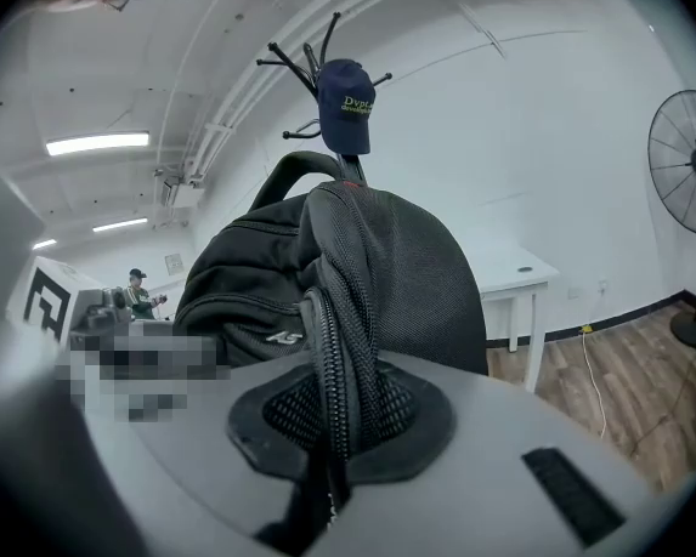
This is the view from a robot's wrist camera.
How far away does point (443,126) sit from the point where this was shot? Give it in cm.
Somewhere near 88.3 cm.
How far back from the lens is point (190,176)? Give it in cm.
Close to 216.1 cm.
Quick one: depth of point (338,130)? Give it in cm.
32.6 cm from the camera.
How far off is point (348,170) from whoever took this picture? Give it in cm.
Close to 37.6 cm.
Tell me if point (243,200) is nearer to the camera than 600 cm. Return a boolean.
true
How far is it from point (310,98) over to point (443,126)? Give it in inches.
52.4 in
